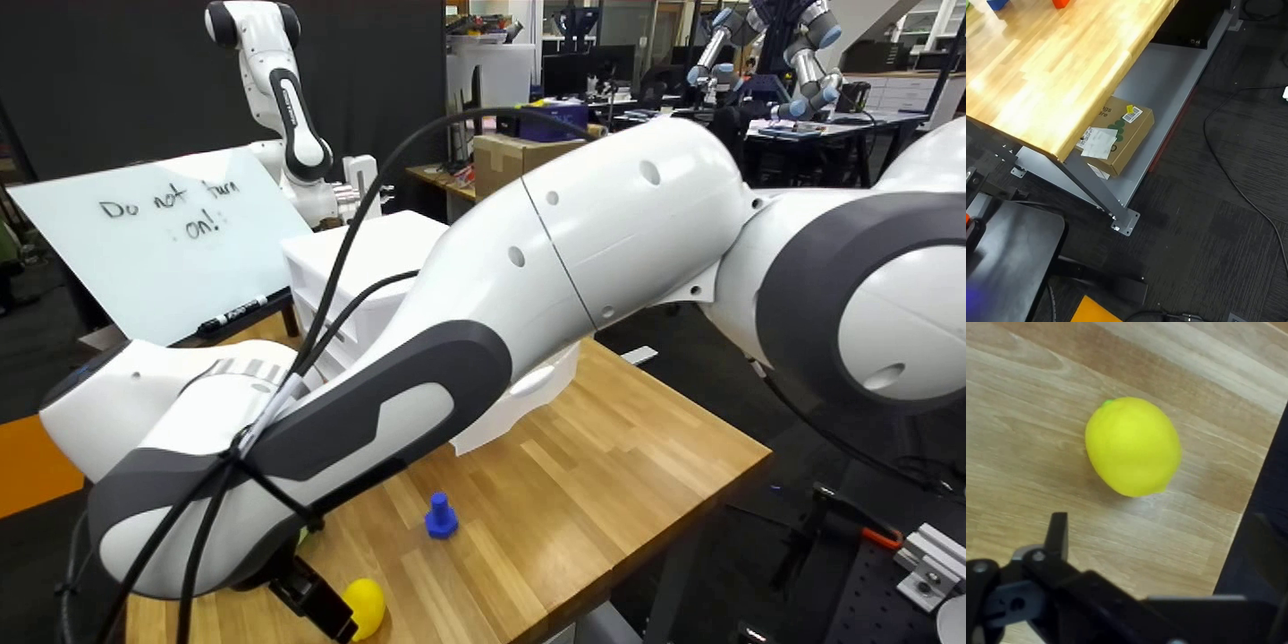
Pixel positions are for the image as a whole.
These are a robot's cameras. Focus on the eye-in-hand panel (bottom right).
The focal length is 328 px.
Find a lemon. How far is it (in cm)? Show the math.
Position in the image: (1133, 447)
Opposite edges: (1124, 397), (1142, 496)
Apparent size = sqrt((1142 - 1124)**2 + (496 - 397)**2) = 101 px
Real size ~ 5.6 cm
Distance from the camera = focal length * real size / apparent size = 328 * 5.6 / 101 = 18.2 cm
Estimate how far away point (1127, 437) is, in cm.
16.8
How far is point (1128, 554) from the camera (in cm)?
23.2
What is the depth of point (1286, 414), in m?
1.148
